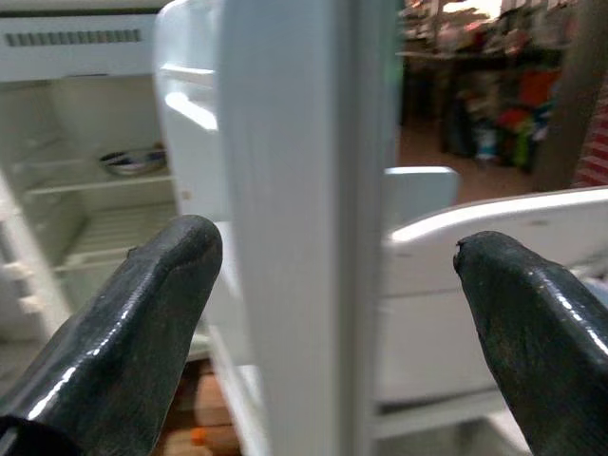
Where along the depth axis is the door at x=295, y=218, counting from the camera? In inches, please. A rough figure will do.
11 in
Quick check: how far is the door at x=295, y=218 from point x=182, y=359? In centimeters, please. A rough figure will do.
21 cm
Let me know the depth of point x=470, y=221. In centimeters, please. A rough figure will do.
35 cm
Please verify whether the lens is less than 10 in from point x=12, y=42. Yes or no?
no
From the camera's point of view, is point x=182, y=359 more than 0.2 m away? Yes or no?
no
